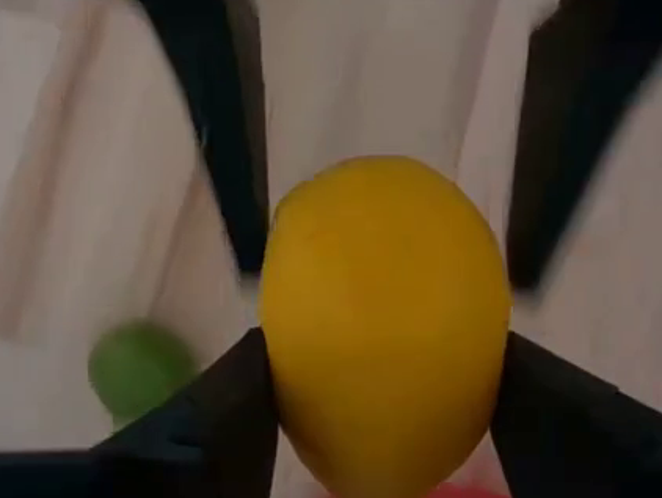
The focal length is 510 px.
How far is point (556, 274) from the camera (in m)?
0.279
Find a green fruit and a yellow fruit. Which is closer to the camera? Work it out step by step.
Green fruit: at (141, 366), depth ≈ 23.1 cm
Yellow fruit: at (386, 300), depth ≈ 9.5 cm
Depths: 9.5 < 23.1
Closer to the camera: yellow fruit
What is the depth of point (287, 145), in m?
0.282
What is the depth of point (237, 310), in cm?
27.1
